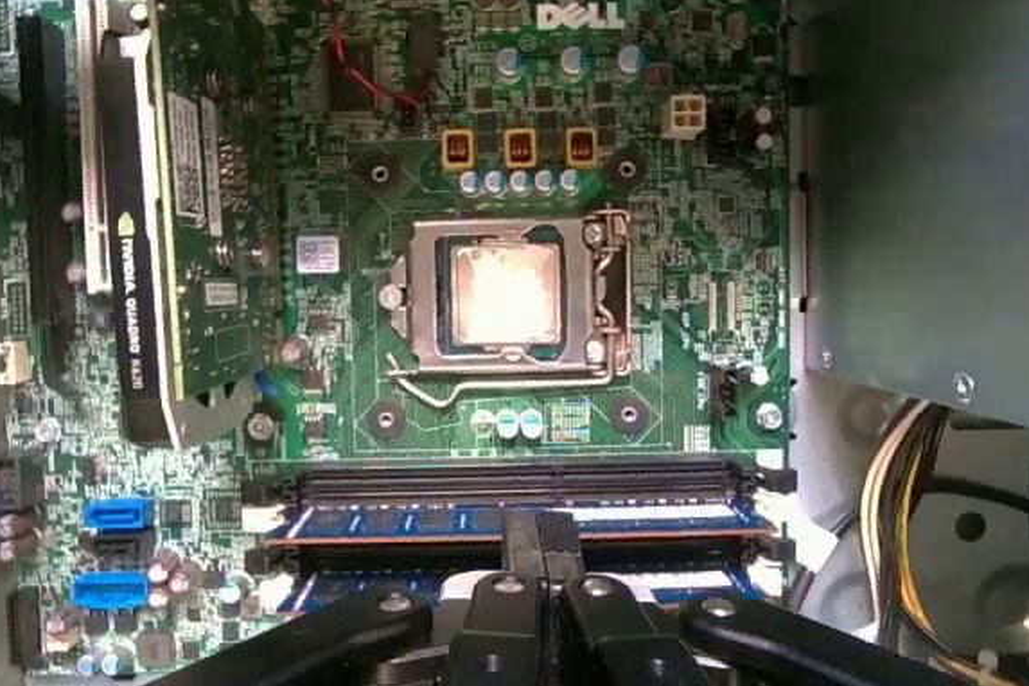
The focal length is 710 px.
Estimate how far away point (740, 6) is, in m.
0.21
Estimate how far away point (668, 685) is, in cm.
8.5
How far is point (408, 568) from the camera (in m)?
0.20
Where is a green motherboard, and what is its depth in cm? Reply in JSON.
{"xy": [467, 205], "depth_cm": 21.6}
